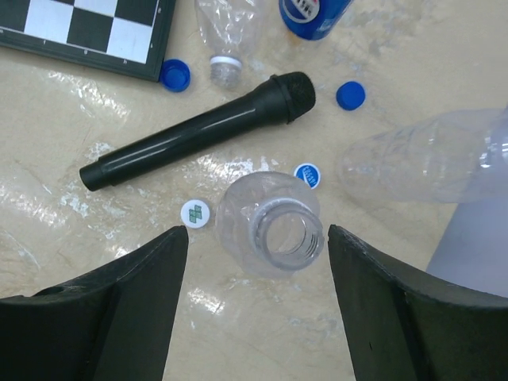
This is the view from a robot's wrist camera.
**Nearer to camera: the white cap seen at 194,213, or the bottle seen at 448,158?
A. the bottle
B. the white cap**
A.

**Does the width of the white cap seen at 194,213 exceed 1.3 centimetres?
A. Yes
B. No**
A.

